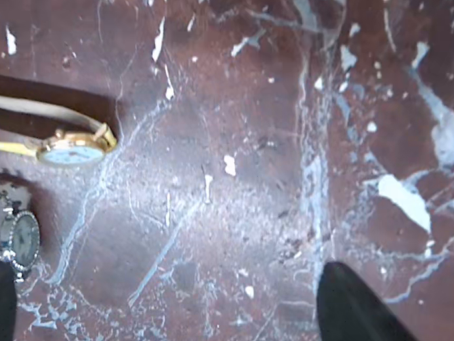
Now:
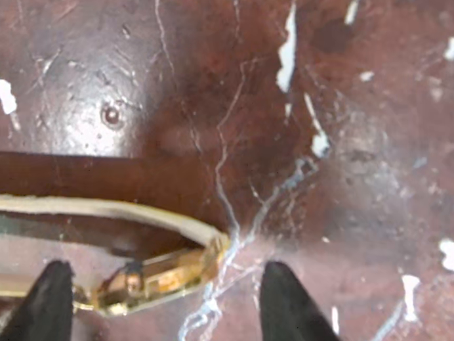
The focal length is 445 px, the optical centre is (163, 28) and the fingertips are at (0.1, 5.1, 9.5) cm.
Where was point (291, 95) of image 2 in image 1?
[158, 64]
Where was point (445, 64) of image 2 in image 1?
[230, 58]
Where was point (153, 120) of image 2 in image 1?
[87, 68]
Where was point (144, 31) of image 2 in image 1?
[90, 19]
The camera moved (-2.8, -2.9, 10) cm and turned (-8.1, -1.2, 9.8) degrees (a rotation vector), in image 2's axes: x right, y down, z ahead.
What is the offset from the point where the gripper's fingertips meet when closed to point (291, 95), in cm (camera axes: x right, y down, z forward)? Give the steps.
Match in image 1: (158, 64)
Lens distortion: small
Without the rotation = (158, 64) rotated by (8.1, 1.2, -9.8) degrees = (168, 1)
Parallax in x = 168 - 291 = -123 px
Pixels from centre = 168 - 163 = 5 px
Depth = (focal length × move right - pixels from centre × move ahead) / parallax = (445 × (-2.8) - 5 × 10) / (-123) = (-1246 - 50) / (-123) = -1296 / (-123) = 10.5 cm
Right of the camera = (x - centre x) × depth / focal length = (291 - 163) × 10.5 / 445 = 3.0 cm
Down from the camera = (y - centre y) × depth / focal length = (95 - 28) × 10.5 / 445 = 1.6 cm
From the fingertips = (right, down, depth) - fingertips = (3.0, 1.6, 10.5) - (0.1, 5.1, 9.5) = (2.9, -3.5, 1.0) cm
Between the fingers? no
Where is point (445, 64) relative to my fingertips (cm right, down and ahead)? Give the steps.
Match in image 1: (230, 58)
Lens distortion: small
Without the rotation = (230, 58) rotated by (8.1, 1.2, -9.8) degrees = (238, -17)
Parallax in x = 238 - 445 = -207 px
Pixels from centre = 238 - 163 = 75 px
Depth = (focal length × move right - pixels from centre × move ahead) / parallax = (445 × (-2.8) - 75 × 10) / (-207) = (-1246 - 750) / (-207) = -1996 / (-207) = 9.6 cm
Right of the camera = (x - centre x) × depth / focal length = (445 - 163) × 9.6 / 445 = 6.1 cm
Down from the camera = (y - centre y) × depth / focal length = (64 - 28) × 9.6 / 445 = 0.8 cm
From the fingertips = (right, down, depth) - fingertips = (6.1, 0.8, 9.6) - (0.1, 5.1, 9.5) = (6.0, -4.3, 0.1) cm
Between the fingers? no
